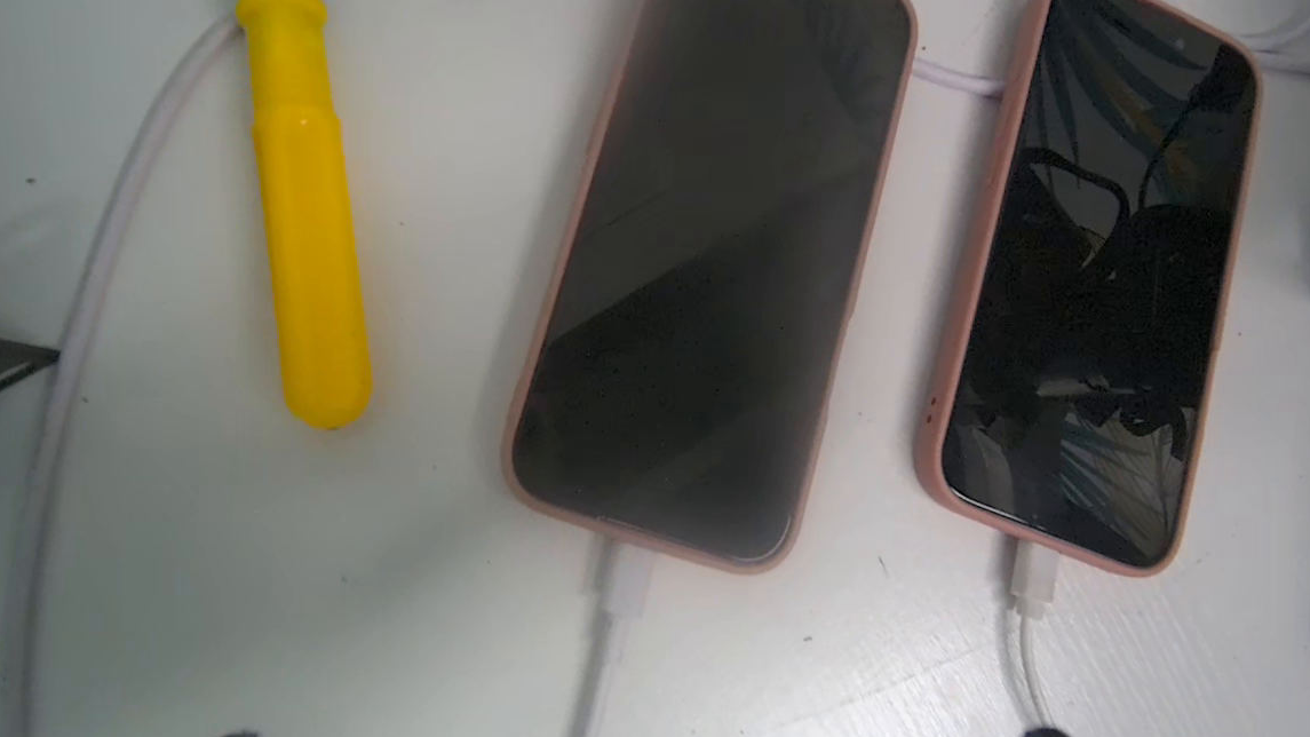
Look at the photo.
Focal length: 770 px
What is the true length of the smaller pink-cased phone at (1062, 418), not its size in pixels?
[A] 22 cm
[B] 15 cm
[C] 10 cm
[D] 7 cm
B
Where along the depth axis is the smaller pink-cased phone at (1062, 418), counting from the camera?
[A] 20 cm
[B] 11 cm
A
If you measured straight from the yellow-handled screwdriver at (284, 12) to the smaller pink-cased phone at (1062, 418) with a ruler, what would you get?
[A] 21 cm
[B] 31 cm
[C] 15 cm
A
